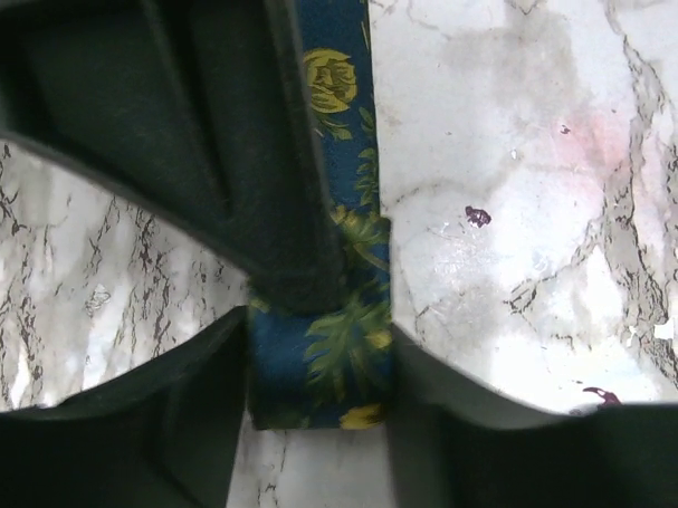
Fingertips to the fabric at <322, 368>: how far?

Approximately 3.8 centimetres.

